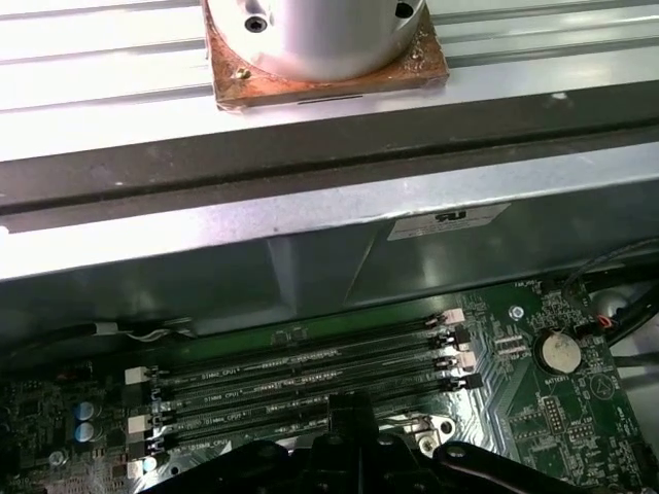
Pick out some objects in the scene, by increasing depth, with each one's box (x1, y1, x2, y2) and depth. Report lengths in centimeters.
green computer motherboard: [0, 281, 656, 494], 20.5 cm
silver metal cylinder: [209, 0, 425, 81], 24.2 cm
brown wooden block: [203, 1, 449, 110], 26.3 cm

